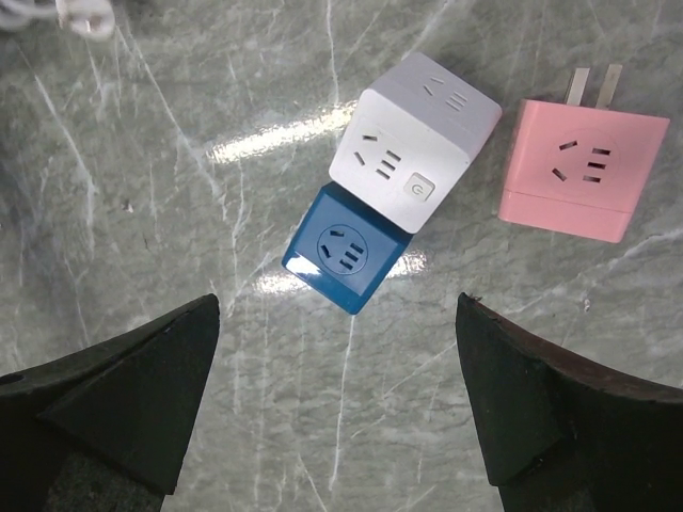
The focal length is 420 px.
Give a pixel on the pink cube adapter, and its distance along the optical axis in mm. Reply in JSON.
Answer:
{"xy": [582, 171], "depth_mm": 193}

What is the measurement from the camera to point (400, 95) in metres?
0.192

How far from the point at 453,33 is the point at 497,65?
1.26 inches

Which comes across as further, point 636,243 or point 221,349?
point 221,349

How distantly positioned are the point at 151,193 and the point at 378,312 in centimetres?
21.3

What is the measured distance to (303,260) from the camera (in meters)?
0.257

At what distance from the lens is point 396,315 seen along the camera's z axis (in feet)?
1.044

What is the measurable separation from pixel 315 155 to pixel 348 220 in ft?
0.258

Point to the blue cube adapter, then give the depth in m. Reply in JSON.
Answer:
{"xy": [345, 248], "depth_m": 0.244}

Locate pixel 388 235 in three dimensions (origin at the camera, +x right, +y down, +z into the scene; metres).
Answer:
(0.022, -0.010, 0.233)

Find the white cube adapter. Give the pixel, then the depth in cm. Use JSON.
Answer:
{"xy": [416, 155], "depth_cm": 19.6}

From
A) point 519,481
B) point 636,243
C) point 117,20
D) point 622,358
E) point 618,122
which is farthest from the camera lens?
point 117,20

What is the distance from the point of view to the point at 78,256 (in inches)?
15.89

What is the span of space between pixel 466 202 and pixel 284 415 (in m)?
0.260

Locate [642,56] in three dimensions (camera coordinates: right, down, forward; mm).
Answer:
(155, -104, 219)

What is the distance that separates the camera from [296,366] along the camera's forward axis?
0.367m

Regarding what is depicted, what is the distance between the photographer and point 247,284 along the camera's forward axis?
35.2 centimetres

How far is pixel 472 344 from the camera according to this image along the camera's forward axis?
12.5 cm

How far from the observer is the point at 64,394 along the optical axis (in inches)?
2.84
